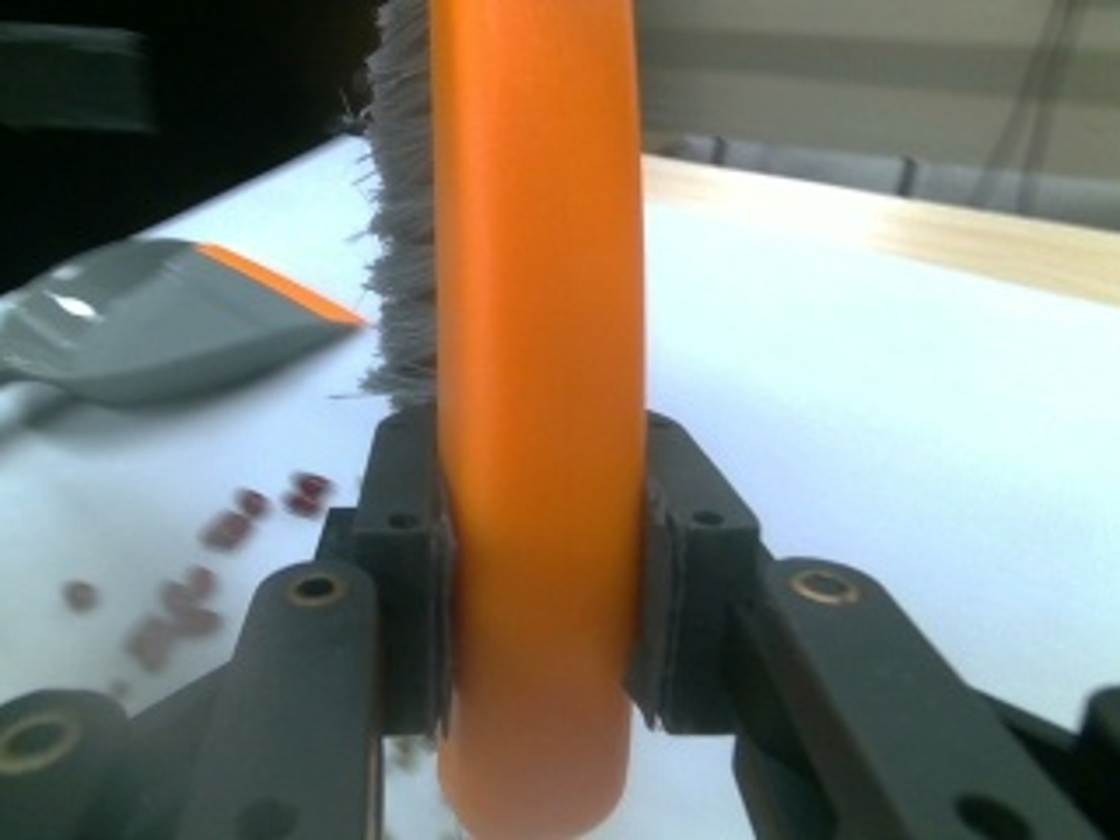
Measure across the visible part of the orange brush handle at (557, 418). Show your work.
Actual span: about 2.2 cm
Opposite edges: (440, 420), (643, 417)
Apparent span = sqrt((643 - 440)^2 + (420 - 417)^2) = 203 px
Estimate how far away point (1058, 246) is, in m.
0.360
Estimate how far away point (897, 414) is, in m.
0.270
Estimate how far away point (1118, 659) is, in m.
0.189
